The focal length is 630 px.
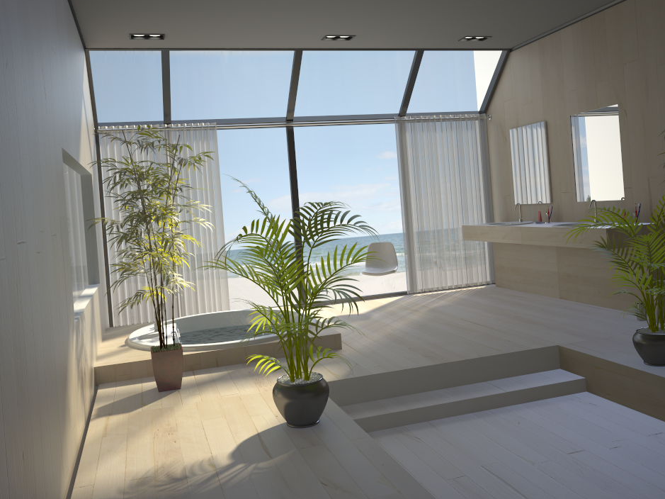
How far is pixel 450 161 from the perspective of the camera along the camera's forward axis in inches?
295

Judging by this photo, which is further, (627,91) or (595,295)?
(595,295)

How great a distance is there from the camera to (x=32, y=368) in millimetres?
2147

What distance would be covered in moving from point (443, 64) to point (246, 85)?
18.3ft

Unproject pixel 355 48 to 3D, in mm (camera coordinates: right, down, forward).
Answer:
(246, -2113, 6476)

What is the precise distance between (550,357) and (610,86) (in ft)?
8.78

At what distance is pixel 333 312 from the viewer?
21.8ft

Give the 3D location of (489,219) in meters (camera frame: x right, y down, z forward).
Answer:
(1.91, -0.37, 7.67)

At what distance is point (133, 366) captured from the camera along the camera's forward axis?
452 centimetres

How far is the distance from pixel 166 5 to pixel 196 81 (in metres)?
12.4

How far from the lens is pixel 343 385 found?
4.13 meters

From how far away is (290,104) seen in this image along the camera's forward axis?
22.4ft

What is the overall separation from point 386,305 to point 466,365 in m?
2.48

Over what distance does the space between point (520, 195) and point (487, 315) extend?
1.86m

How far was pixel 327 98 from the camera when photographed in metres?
17.3

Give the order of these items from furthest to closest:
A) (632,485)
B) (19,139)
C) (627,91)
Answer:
(627,91)
(632,485)
(19,139)

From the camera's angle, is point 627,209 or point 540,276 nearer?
point 627,209

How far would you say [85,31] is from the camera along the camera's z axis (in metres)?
5.20

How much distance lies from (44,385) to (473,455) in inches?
87.0

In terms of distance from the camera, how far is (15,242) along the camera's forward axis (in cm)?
198

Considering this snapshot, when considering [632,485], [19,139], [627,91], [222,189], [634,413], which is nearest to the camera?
[19,139]

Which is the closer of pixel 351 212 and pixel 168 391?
pixel 168 391

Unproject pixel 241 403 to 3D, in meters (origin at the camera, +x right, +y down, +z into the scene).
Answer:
(-0.54, 0.91, 3.78)
